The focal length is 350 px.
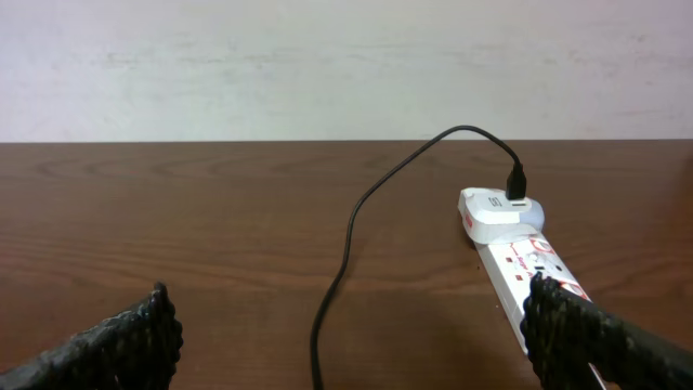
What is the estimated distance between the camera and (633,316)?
28.3cm

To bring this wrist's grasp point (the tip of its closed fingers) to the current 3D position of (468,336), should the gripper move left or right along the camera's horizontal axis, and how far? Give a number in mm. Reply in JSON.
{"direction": "right", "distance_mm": 98}

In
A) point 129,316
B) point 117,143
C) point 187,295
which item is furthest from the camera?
point 117,143

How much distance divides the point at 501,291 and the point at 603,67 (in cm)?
45.6

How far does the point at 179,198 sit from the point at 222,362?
0.27 meters

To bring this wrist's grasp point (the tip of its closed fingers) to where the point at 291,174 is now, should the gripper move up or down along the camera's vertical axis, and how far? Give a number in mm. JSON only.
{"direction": "up", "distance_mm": 62}

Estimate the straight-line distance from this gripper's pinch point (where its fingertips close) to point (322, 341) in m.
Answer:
0.20

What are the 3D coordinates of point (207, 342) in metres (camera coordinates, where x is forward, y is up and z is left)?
(0.277, -0.119, 0.108)

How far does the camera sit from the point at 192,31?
0.54 meters

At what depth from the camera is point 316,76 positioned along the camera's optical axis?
22.09 inches

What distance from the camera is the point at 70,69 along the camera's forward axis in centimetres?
57.3

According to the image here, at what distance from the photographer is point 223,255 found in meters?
0.37

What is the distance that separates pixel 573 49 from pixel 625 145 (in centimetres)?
18.1

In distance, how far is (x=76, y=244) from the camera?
39.0 cm

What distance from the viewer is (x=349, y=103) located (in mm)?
582

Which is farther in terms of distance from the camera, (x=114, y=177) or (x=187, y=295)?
(x=114, y=177)

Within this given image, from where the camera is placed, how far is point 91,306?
31.3cm

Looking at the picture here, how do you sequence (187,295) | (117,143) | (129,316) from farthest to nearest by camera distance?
(117,143) > (187,295) > (129,316)

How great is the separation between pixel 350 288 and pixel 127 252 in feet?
0.80

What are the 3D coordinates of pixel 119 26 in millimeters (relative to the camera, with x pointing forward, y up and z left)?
(535, 257, 344)

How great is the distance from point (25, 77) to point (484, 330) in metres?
0.78

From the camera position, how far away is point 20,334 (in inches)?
11.45

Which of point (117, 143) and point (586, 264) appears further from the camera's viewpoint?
point (117, 143)

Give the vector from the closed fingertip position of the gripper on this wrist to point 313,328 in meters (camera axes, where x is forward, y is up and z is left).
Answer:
(0.190, -0.075, 0.024)

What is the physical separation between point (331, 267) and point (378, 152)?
27.0cm

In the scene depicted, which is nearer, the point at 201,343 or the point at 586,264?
the point at 201,343

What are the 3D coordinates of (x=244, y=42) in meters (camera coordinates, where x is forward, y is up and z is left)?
(0.540, 0.232, 0.153)
